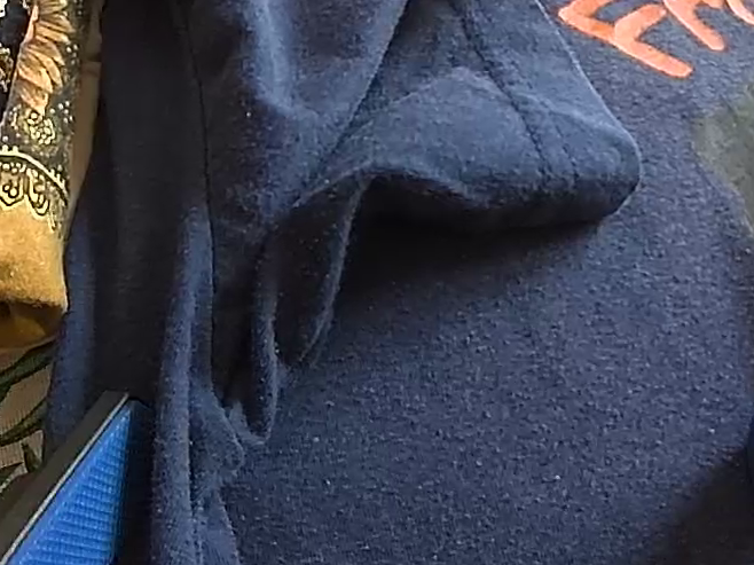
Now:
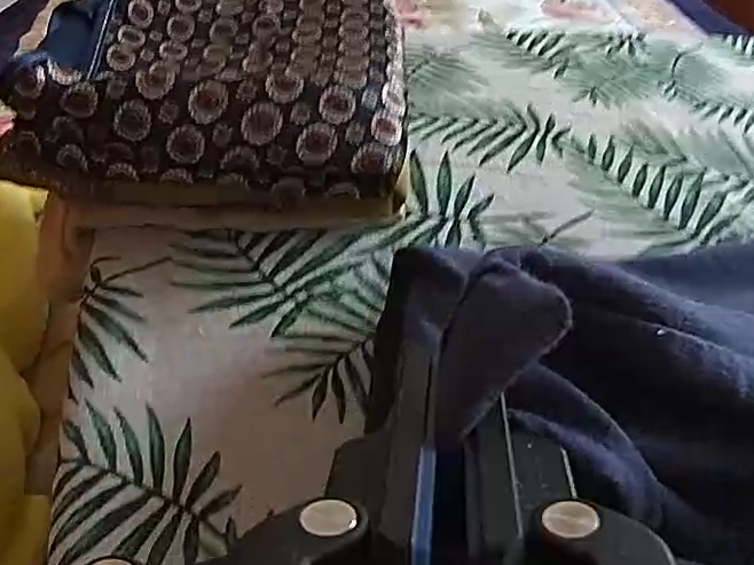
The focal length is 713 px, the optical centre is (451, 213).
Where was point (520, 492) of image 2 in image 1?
on the gripper
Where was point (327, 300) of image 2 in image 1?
out of view
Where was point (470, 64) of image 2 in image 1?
out of view
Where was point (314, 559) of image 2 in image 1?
on the gripper
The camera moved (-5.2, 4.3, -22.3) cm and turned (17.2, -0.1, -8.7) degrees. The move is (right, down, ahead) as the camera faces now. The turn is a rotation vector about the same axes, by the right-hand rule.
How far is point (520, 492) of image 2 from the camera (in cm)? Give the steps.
Match in image 1: it moves with the camera, so can't triangulate
Estimated depth ≈ 8.2 cm
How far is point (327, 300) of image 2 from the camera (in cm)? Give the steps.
Match in image 1: out of view, so can't triangulate
Estimated depth ≈ 29.3 cm
